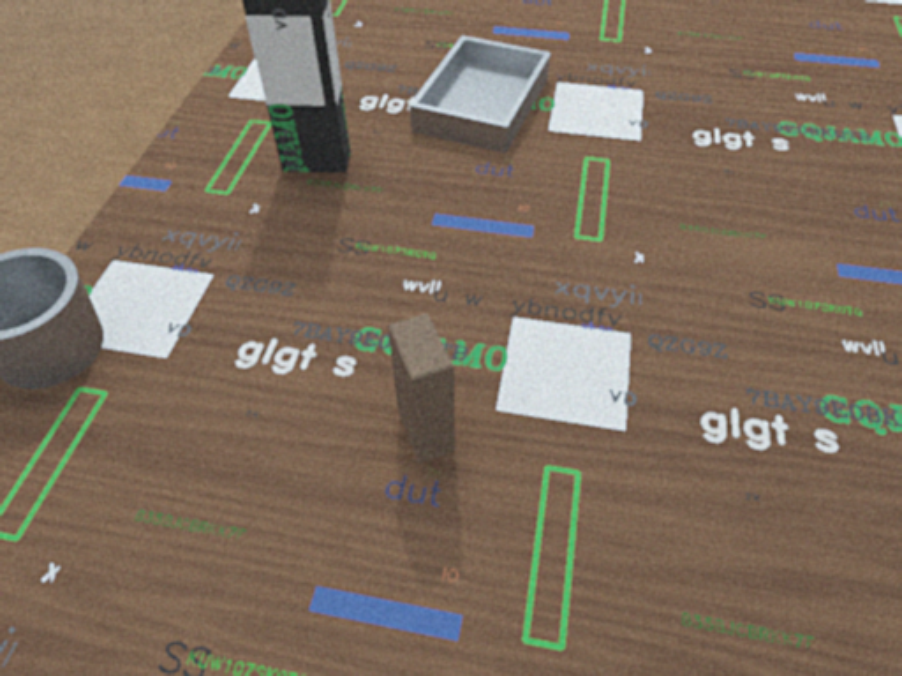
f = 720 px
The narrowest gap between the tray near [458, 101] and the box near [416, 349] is 18.7 cm.
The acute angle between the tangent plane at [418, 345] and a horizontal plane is 0°.
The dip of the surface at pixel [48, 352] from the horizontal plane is 86°.
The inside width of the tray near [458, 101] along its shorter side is 5.6 cm.
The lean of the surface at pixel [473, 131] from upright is 0°.
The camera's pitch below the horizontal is 51°.
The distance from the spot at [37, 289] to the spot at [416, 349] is 20.4 cm.
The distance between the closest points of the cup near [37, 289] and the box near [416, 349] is 14.6 cm.
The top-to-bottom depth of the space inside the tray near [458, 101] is 1.6 cm.
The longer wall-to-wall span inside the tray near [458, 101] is 8.3 cm.
